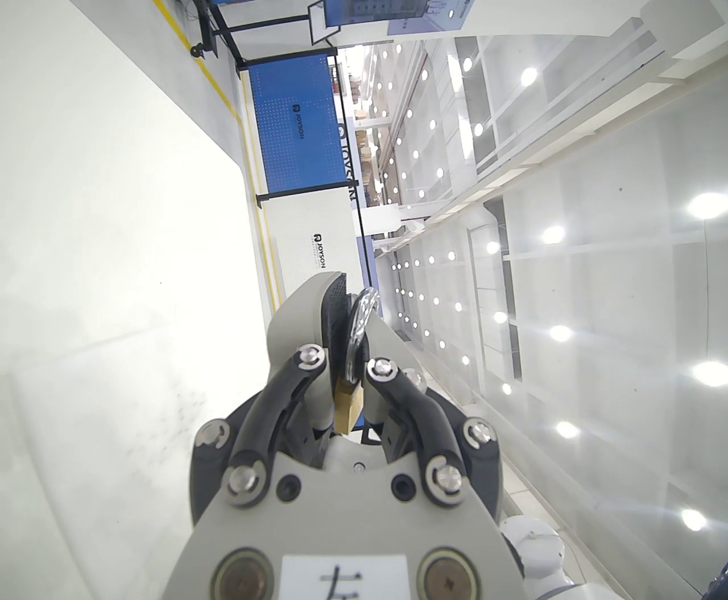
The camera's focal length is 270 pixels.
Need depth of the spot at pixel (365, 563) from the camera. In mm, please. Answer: roughly 48 millimetres
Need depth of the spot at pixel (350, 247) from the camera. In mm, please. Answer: roughly 3001 millimetres
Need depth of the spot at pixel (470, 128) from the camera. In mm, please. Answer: roughly 5660 millimetres
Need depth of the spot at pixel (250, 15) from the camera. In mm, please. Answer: roughly 2200 millimetres
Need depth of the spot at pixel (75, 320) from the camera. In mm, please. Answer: roughly 200 millimetres
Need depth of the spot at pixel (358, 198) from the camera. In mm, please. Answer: roughly 2961 millimetres
